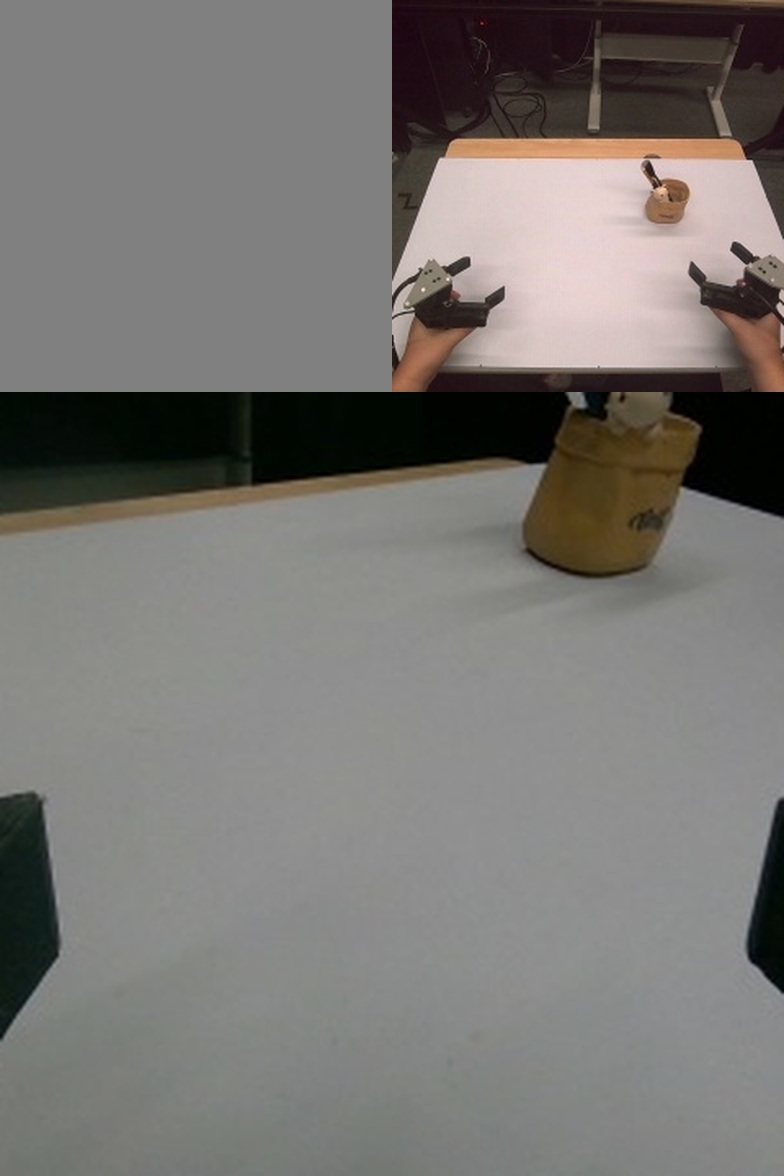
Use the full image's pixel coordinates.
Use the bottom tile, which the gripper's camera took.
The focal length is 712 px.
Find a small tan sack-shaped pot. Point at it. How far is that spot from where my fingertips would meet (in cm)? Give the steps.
Where the fingertips would meet: pixel (391, 832), depth ≈ 11.4 cm
Small tan sack-shaped pot: pixel (608, 504), depth ≈ 38.2 cm
Forward = object depth - fingertip depth = 38.2 - 11.4 = 26.8 cm
Right of the fingertips ≈ 14.1 cm
Down from the fingertips ≈ -15.9 cm
Straight-line distance = √(forward² + right² + down²) = √(26.8² + 14.1² + (-15.9)²) = 34.2 cm
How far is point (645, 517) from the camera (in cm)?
38.9
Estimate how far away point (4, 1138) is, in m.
0.134
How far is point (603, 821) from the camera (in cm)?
23.1
